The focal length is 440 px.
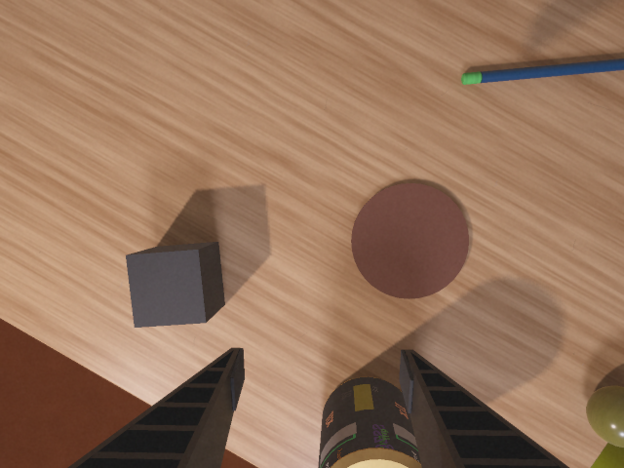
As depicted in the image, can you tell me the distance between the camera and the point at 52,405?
0.706 metres

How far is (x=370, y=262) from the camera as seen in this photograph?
349 mm

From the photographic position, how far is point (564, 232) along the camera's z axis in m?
0.342

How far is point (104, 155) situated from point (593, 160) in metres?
0.382

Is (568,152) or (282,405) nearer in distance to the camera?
(568,152)

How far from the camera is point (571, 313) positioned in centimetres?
34.7

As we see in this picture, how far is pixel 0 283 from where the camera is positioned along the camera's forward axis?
1.228 feet

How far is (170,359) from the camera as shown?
0.371 metres

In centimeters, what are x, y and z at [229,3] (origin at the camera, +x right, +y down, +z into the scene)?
(-6.4, -17.8, 34.2)

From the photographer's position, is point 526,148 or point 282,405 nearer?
point 526,148

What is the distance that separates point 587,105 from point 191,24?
30.8 centimetres

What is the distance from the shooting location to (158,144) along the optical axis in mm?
356

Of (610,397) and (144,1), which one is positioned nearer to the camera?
(610,397)

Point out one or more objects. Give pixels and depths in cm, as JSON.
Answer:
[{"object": "block", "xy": [175, 284], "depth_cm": 31.1}, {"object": "pen", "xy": [543, 71], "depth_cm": 32.5}, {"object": "can", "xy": [367, 427], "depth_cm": 28.0}, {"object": "ball", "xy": [607, 413], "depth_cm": 31.8}, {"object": "coaster", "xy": [409, 241], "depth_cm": 34.6}]

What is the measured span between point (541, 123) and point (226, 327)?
29.4 centimetres

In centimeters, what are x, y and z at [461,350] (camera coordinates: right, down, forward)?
(12.0, 9.3, 35.5)

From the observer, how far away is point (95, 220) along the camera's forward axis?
1.196ft

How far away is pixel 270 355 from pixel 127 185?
18.1 centimetres
